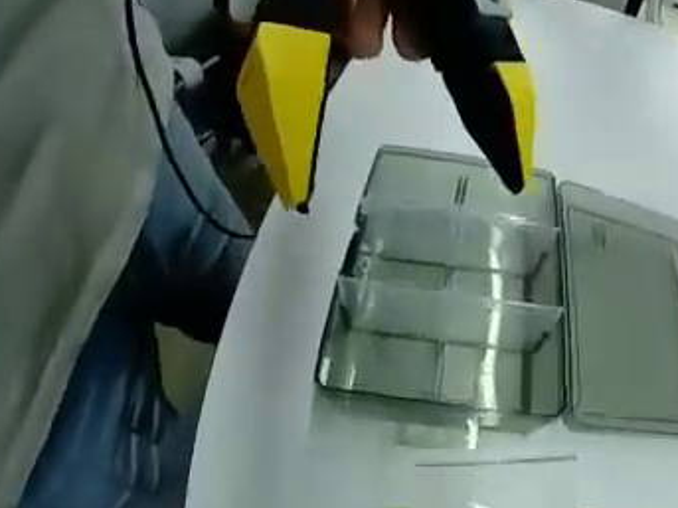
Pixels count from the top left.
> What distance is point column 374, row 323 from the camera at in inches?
I'd say 9.2 in.
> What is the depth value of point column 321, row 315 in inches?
I'd estimate 10.0 in.
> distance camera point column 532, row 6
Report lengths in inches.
21.9 in, roughly.
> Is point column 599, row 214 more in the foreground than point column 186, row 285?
yep
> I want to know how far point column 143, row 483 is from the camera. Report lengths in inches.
Looks like 11.5 in.
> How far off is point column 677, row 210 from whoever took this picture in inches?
Its depth is about 10.9 in.
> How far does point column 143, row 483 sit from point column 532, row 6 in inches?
They're about 31.6 in apart.
